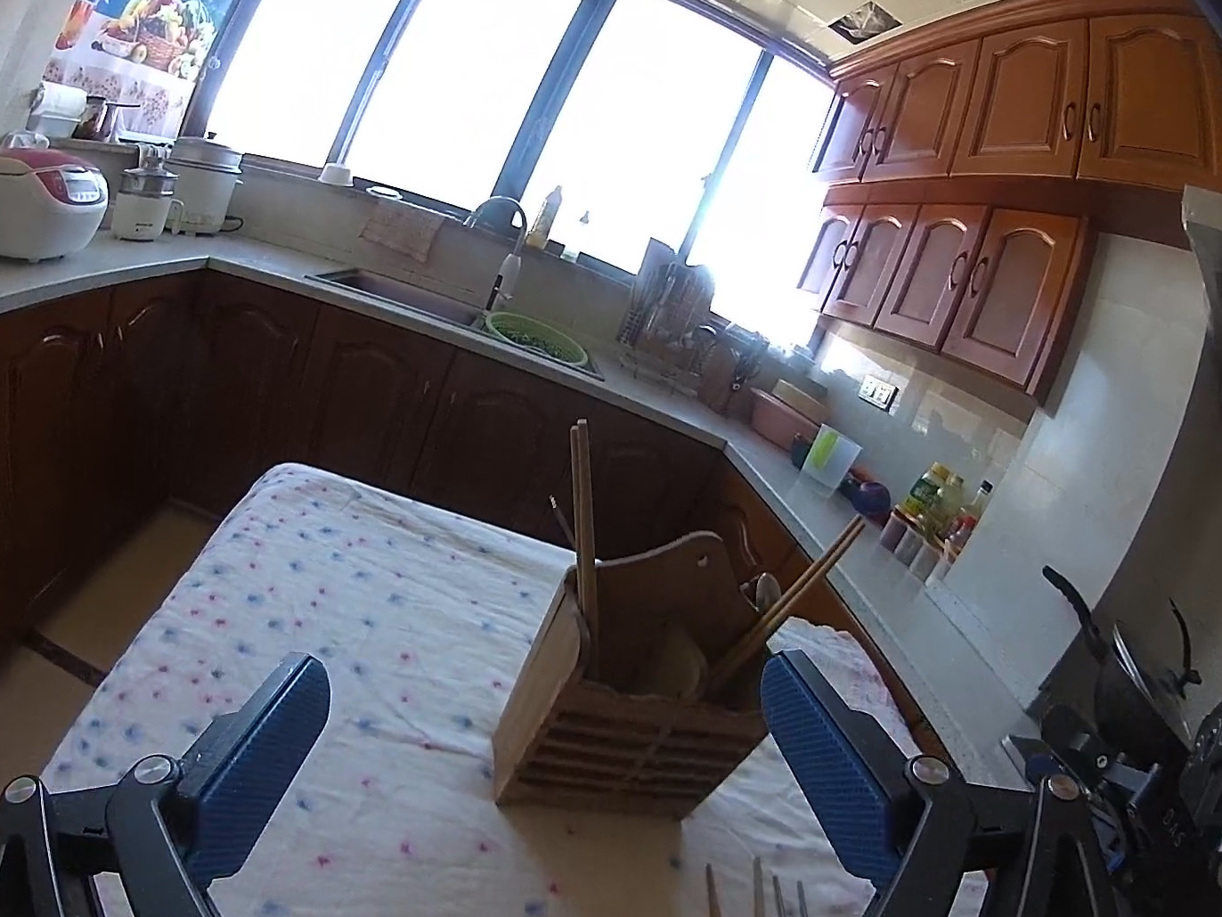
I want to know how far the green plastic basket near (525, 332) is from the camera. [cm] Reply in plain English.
The green plastic basket near (525, 332) appears at a camera distance of 148.6 cm.
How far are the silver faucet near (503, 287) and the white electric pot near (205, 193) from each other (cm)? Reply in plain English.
As the crow flies, the silver faucet near (503, 287) to the white electric pot near (205, 193) is 99.9 cm.
